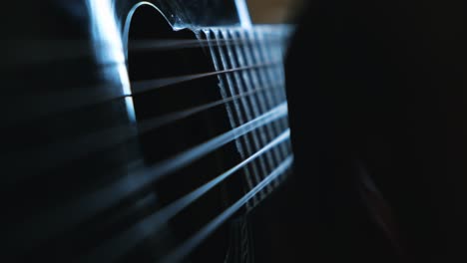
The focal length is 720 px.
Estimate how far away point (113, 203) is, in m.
0.142
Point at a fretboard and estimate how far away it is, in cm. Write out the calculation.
Location: (264, 96)
Edge pixels: (242, 28), (266, 195)
Size in pixels = √((266 - 242)² + (195 - 28)²) = 169 px
True size ≈ 5.5 cm
Distance = focal length × true size / size in pixels = 720 × 5.5 / 169 = 23.4 cm
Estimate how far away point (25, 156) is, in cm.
12.6
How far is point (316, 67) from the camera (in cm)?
14.5
